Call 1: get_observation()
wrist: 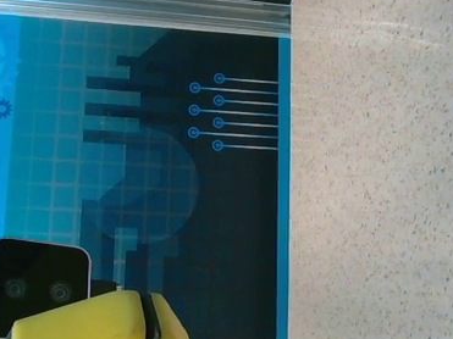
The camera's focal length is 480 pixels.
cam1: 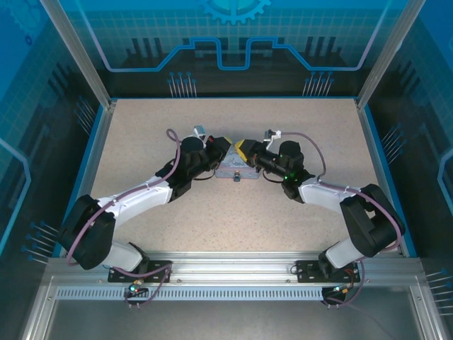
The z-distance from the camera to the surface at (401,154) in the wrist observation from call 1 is 42 centimetres.
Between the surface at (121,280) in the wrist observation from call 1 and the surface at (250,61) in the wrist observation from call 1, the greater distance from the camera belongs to the surface at (250,61) in the wrist observation from call 1.
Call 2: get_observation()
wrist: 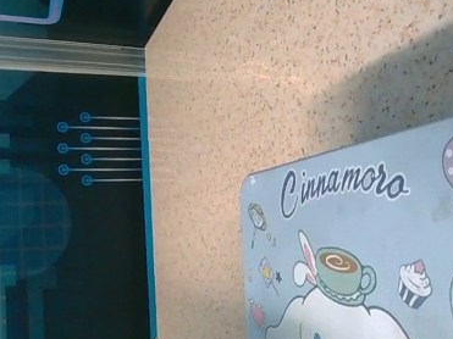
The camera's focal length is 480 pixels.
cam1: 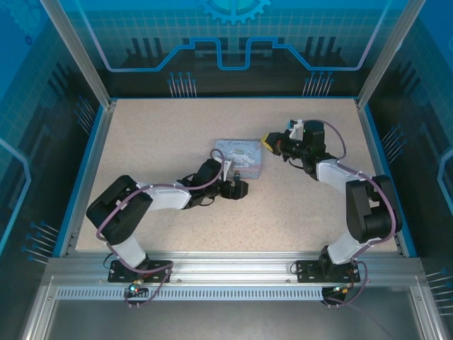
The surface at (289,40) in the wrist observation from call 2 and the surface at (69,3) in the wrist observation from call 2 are 43 centimetres apart.
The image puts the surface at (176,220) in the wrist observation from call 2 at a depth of 63 centimetres.
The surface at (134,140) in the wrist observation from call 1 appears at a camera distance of 74 centimetres.
